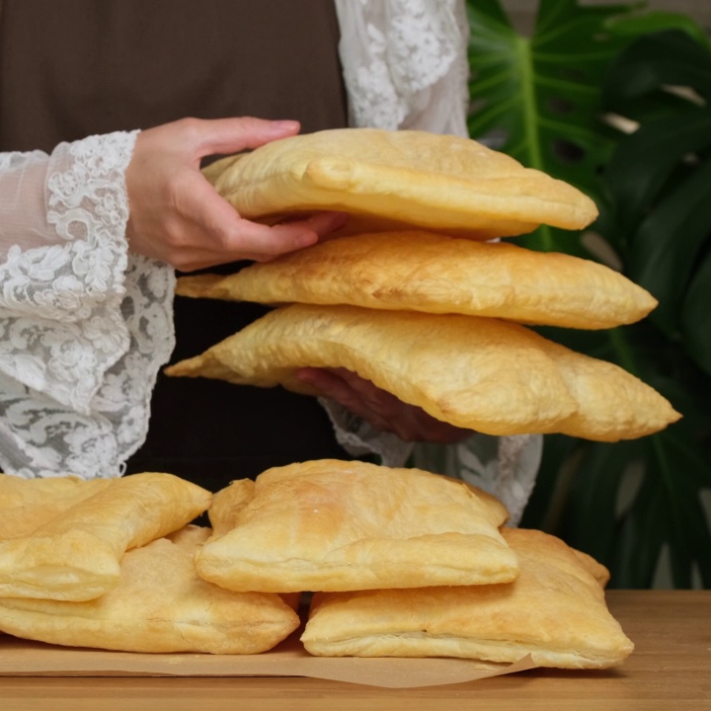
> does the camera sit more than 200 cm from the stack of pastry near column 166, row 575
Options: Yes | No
No
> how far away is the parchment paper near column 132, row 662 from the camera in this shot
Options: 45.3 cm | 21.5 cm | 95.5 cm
95.5 cm
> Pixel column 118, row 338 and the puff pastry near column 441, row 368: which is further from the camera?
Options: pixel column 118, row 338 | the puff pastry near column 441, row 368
pixel column 118, row 338
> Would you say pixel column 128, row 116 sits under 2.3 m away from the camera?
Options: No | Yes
Yes
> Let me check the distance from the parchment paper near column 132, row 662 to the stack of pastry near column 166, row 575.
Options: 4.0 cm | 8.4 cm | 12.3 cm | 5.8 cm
5.8 cm
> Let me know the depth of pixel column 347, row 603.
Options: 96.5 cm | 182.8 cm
96.5 cm
